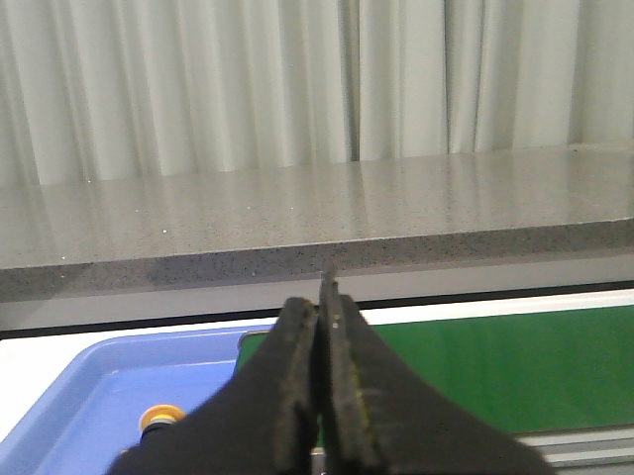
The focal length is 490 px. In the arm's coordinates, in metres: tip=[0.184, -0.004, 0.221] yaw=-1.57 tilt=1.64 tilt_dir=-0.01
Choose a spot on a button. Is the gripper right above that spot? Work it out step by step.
Button: pixel (161, 418)
Going straight down, the gripper lands: below the image
Gap right in the image ≈ -0.131 m
Gap up in the image ≈ 0.225 m
Image right, in the arm's axes = (cos(yaw), sin(yaw)) = (cos(-1.57), sin(-1.57)) = (0.001, -1.000)
Image up, in the arm's axes = (-sin(yaw), cos(yaw)) = (1.000, 0.001)
Move = gap right · image right + gap up · image up = -0.131 · (0.001, -1.000) + 0.225 · (1.000, 0.001) = (0.225, 0.131) m
Target = tip + move = (0.184, -0.004) + (0.225, 0.131) = (0.409, 0.127) m
Distance to move = √(0.225² + 0.131²) = 0.260 m
Lined up (within 0.02 m)? 0.260 ≥ 0.02, so no
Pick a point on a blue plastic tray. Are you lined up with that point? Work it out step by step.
Blue plastic tray: pixel (89, 395)
Going straight down, the gripper lands: below the image
Gap right in the image ≈ -0.229 m
Gap up in the image ≈ 0.309 m
Image right, in the arm's axes = (cos(yaw), sin(yaw)) = (cos(-1.57), sin(-1.57)) = (0.001, -1.000)
Image up, in the arm's axes = (-sin(yaw), cos(yaw)) = (1.000, 0.001)
Move = gap right · image right + gap up · image up = -0.229 · (0.001, -1.000) + 0.309 · (1.000, 0.001) = (0.309, 0.229) m
Target = tip + move = (0.184, -0.004) + (0.309, 0.229) = (0.493, 0.225) m
Distance to move = √(0.309² + 0.229²) = 0.385 m
Lined up (within 0.02 m)? 0.385 ≥ 0.02, so no
